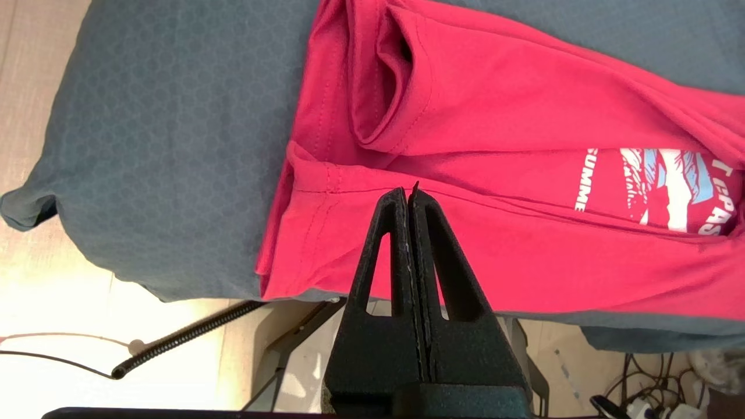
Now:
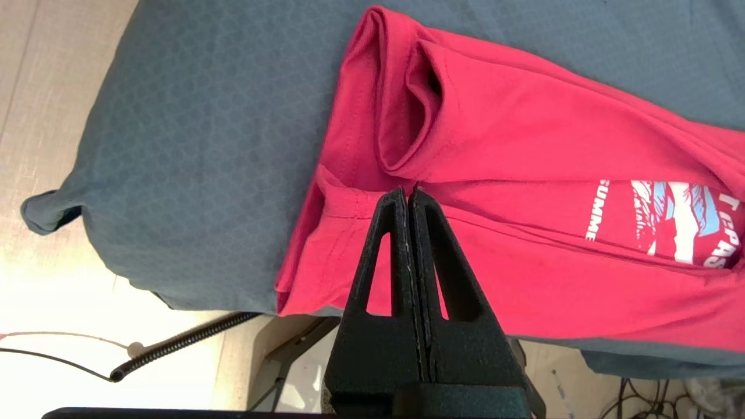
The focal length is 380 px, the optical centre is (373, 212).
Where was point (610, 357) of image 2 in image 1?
[610, 333]
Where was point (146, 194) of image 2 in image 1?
[116, 179]
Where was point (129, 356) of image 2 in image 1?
[130, 353]
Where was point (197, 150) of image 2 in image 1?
[165, 132]
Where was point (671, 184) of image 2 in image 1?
[662, 151]
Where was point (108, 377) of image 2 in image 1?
[110, 375]
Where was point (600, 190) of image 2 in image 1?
[588, 159]
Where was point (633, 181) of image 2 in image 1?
[622, 149]
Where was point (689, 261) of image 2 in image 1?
[683, 229]
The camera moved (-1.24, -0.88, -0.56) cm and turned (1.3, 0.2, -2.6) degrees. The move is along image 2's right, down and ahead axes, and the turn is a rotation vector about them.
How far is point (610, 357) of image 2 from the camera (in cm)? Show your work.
Match in image 1: (610, 333)
Lens distortion: small
Corrected for the turn = (610, 333) rotated by (-1.3, -0.2, 2.6) degrees = (604, 353)
Disparity in x = 604 − 610 = -6 px, too small to triangulate
Depth ≈ 50.8 cm
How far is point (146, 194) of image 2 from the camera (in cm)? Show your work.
Match in image 1: (116, 179)
Lens distortion: small
Corrected for the turn = (116, 179) rotated by (-1.3, -0.2, 2.6) degrees = (116, 176)
Disparity in x = 116 − 146 = -30 px
Pixels from centre = 116 − 373 = -257 px
Depth = (focal length × move right − pixels from centre × move ahead) ÷ disparity = (380 × (-1.24) − (-257) × (-0.56)) ÷ (-30) = (-471.2 − 143.92) ÷ (-30) = -615.12 ÷ (-30) = 20.5 cm
